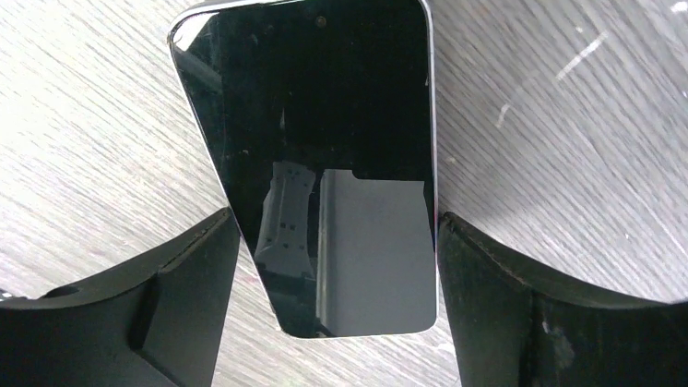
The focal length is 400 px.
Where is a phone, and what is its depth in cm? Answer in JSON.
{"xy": [303, 61], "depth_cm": 11.0}
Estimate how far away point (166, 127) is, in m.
0.141
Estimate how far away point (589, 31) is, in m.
0.110
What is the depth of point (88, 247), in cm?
18.1
